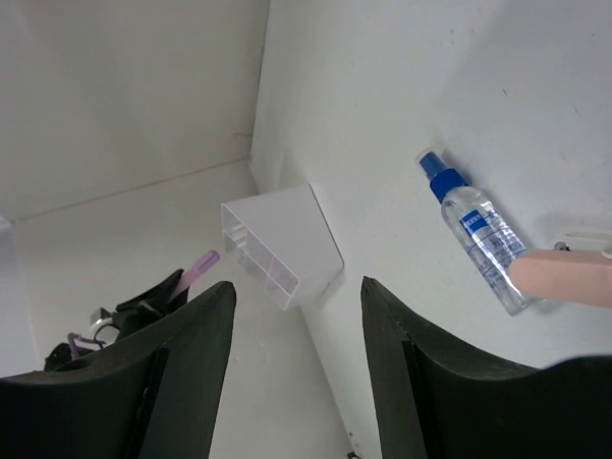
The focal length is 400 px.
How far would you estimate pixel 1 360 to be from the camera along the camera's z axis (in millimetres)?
810

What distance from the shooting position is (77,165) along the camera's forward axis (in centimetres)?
78.6

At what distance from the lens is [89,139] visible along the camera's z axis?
2.399ft

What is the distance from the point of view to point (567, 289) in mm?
189

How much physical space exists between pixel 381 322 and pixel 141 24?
0.593 metres

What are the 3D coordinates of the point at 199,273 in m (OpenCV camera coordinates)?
(-0.176, 0.072, 0.662)

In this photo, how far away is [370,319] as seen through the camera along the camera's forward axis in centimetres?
12.0

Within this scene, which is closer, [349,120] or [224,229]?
[349,120]

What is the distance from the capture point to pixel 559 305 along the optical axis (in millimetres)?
241

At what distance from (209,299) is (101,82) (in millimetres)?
626

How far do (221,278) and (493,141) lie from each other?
0.761 m

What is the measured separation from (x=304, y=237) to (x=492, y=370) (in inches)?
19.97

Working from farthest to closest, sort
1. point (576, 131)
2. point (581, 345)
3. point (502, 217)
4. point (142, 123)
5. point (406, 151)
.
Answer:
point (142, 123)
point (406, 151)
point (502, 217)
point (581, 345)
point (576, 131)

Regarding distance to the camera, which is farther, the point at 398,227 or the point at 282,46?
the point at 282,46

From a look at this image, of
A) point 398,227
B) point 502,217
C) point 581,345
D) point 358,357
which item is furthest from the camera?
point 358,357

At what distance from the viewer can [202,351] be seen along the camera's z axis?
103 millimetres

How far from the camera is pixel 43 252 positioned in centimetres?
88.1

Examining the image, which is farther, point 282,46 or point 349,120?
point 282,46

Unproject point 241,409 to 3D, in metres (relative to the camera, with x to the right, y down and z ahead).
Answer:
(-0.137, 0.384, 0.848)

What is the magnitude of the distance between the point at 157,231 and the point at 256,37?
19.71 inches

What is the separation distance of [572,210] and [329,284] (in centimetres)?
47.1

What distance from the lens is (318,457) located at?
843mm

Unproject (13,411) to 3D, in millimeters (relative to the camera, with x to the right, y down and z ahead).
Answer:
(-32, 20, 44)
